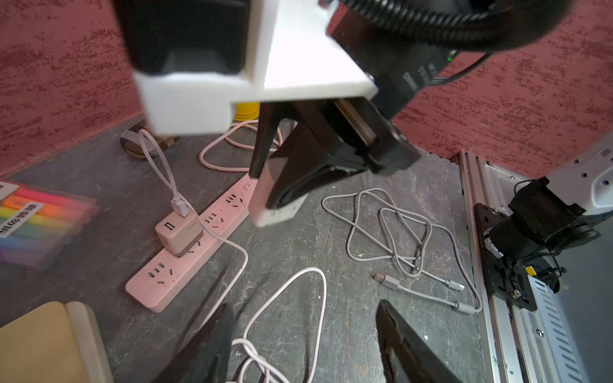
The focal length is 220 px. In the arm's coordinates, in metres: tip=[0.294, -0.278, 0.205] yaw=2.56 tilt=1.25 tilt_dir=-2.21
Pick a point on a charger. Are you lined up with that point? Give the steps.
Charger: pixel (178, 231)
Spot straight below the gripper: (275, 371)
Offset right in the picture: about -0.121 m
Offset up in the picture: about 0.106 m
Picture right, in the arm's axes = (cos(yaw), sin(yaw)) = (cos(2.56), sin(2.56)) = (-0.836, 0.549)
Picture up, in the arm's axes = (-sin(yaw), cos(yaw)) = (-0.549, -0.836)
Move = offset right * picture right + offset up * picture up = -0.121 * (-0.836, 0.549) + 0.106 * (-0.549, -0.836) = (0.043, -0.155) m
Target = tip + move = (0.294, -0.278) + (0.043, -0.155) = (0.337, -0.433) m
Distance to move = sqrt(0.043^2 + (-0.155)^2) = 0.161 m
Lined up (within 0.02 m)? 0.161 >= 0.02, so no
